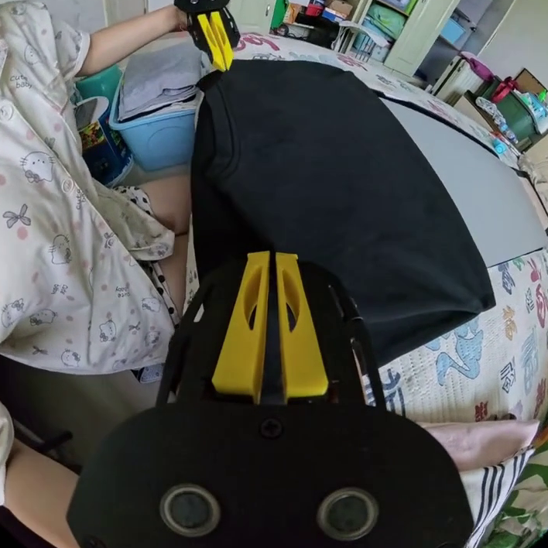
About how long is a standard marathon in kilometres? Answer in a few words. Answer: About 42 kilometres
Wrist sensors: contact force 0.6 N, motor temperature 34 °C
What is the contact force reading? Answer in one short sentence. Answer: The contact force is 0.6 N.
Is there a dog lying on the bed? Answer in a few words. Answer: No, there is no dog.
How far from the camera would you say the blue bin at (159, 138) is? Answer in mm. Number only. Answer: 923
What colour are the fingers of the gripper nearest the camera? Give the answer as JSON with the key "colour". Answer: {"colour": "yellow"}
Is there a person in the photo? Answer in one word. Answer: Yes
